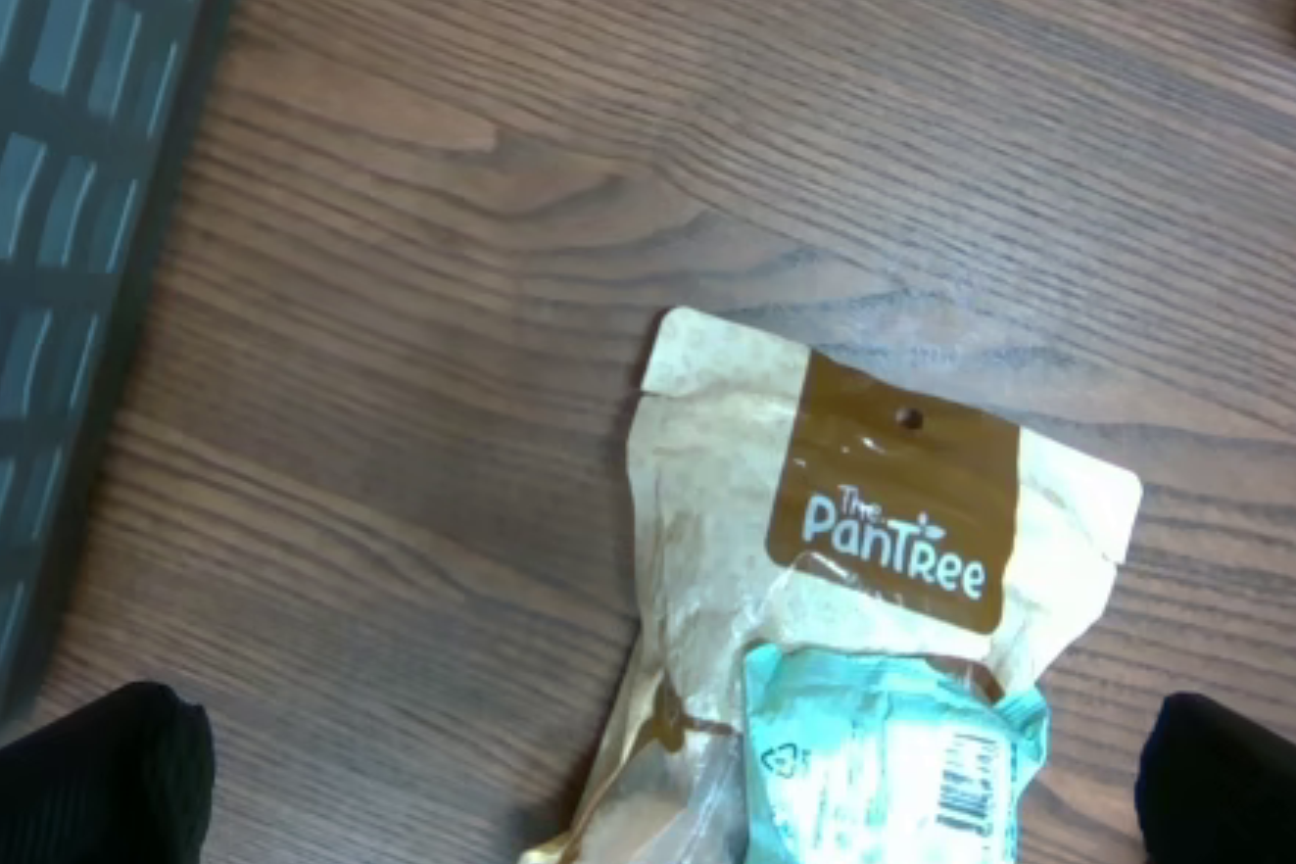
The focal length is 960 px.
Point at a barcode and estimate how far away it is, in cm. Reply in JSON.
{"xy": [968, 780], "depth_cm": 23.6}
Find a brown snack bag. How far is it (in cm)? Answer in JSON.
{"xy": [865, 521], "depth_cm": 25.8}
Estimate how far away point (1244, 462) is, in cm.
28.9
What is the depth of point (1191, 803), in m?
0.087
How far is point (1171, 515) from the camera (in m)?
0.289
